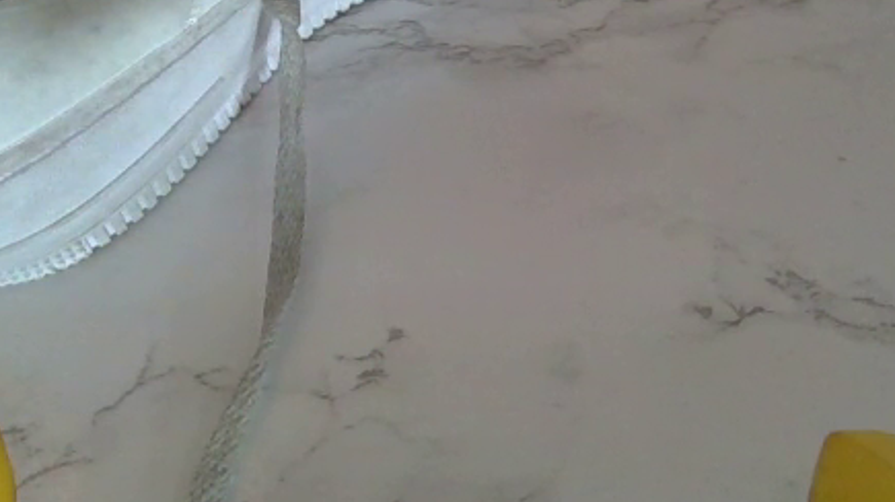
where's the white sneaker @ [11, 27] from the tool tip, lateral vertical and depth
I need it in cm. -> Left by 7.3 cm, up by 3.2 cm and forward by 7.3 cm.
